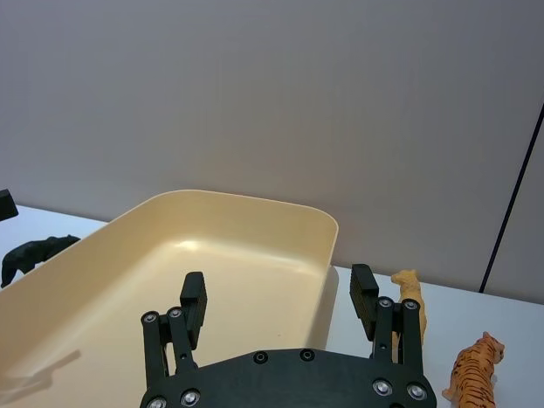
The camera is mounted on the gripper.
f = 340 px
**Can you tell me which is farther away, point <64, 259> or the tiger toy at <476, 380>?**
Point <64, 259> sits farther back.

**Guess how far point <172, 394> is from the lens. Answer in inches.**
The camera is 4.0 in from point <172, 394>.

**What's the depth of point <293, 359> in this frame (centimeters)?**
Roughly 11.3 cm from the viewpoint.

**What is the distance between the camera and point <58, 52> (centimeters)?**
45.1 cm, roughly.

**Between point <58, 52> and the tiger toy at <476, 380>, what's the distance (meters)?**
Estimated: 0.581 m.

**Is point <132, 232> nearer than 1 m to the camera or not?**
yes

